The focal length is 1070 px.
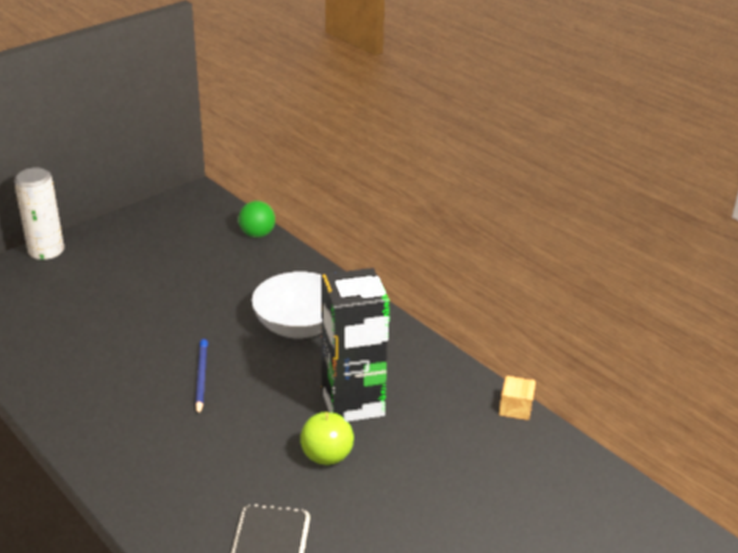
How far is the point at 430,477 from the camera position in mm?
1245

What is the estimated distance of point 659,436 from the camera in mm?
2676

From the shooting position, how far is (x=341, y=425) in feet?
4.057

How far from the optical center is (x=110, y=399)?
1.342 meters

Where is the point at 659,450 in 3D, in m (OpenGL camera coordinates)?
(0.702, -0.424, -2.635)

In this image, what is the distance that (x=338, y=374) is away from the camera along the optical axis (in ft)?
4.179

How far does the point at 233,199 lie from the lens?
176.1cm

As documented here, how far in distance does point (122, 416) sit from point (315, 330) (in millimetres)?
278

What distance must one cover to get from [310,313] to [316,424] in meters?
0.290

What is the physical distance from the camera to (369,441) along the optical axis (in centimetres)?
129.2

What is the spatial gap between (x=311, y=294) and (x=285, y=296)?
0.038m

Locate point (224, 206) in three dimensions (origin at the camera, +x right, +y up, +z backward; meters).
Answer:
(-0.237, 0.114, -1.740)

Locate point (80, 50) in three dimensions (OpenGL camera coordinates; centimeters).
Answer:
(-43.1, 33.8, -158.1)

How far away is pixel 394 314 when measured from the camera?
1.506 m

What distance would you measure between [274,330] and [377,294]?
0.239m

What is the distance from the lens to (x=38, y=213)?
155.1 cm

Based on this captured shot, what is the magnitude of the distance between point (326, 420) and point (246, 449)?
0.112 m
